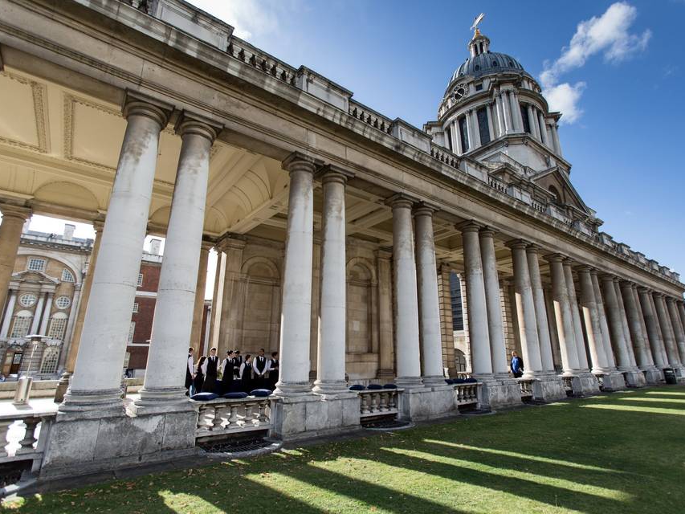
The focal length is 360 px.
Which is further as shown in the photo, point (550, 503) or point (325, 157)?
point (325, 157)

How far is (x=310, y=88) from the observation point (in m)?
12.1

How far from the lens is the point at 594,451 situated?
7810mm

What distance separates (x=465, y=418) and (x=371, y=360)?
9.59m

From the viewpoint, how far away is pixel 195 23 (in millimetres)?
10132

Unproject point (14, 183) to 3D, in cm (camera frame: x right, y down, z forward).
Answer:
(-1358, -305, 1545)

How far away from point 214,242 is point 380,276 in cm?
1010

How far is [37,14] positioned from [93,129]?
5189 mm

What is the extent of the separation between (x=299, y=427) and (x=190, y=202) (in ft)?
21.0

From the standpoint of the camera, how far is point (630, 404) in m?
15.3

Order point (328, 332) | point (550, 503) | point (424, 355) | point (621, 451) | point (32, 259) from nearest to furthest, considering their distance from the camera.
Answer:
point (550, 503) → point (621, 451) → point (328, 332) → point (424, 355) → point (32, 259)

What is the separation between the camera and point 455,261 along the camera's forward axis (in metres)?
26.6

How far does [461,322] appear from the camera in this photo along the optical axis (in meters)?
37.8

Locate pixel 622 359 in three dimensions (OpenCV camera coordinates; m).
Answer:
(19.59, 7.14, 24.61)

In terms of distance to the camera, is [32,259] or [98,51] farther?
[32,259]

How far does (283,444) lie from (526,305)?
14.7 m

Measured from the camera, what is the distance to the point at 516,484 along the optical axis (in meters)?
5.85

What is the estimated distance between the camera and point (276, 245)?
21391 mm

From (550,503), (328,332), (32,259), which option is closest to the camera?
(550,503)

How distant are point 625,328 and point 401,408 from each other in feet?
76.1

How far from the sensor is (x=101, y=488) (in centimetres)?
589

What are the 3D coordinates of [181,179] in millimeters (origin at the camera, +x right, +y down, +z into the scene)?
(-4087, -1981, 9376)

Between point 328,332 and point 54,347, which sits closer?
point 328,332
